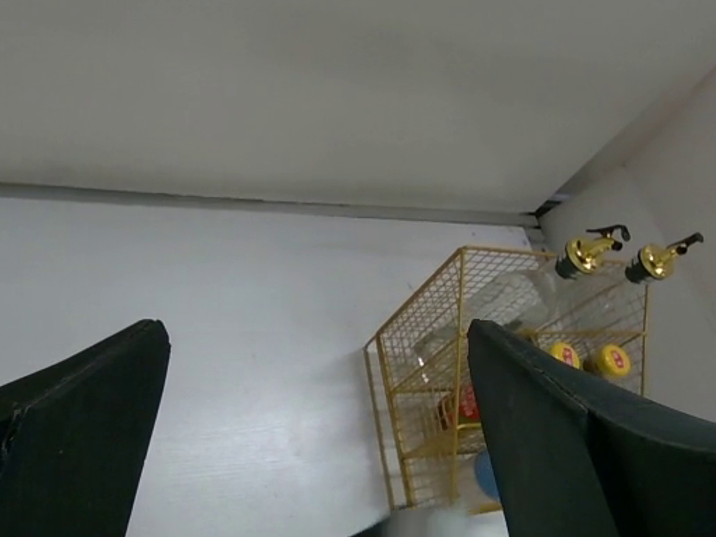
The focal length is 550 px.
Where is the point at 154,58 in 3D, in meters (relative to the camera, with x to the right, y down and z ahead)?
(-0.202, -0.209, 0.534)

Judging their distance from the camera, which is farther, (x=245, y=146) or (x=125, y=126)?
(x=245, y=146)

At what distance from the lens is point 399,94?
65.9 cm

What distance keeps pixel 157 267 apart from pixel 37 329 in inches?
5.74

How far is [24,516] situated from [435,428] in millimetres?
619

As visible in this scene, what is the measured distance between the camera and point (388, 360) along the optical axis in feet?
2.18

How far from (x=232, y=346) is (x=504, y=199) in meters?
0.54

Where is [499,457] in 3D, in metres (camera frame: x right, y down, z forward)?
(0.032, 0.042, 0.123)

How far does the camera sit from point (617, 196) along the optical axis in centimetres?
92.5

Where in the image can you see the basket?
[446,376]

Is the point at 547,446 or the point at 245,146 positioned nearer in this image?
the point at 547,446

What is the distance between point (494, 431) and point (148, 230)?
0.62m

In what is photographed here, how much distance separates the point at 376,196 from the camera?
0.83 meters

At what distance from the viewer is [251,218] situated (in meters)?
0.74

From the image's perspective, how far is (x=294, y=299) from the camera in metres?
0.70

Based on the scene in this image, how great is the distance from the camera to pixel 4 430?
0.08 m

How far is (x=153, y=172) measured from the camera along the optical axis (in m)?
0.67

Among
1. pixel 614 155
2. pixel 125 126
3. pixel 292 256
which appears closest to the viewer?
pixel 125 126
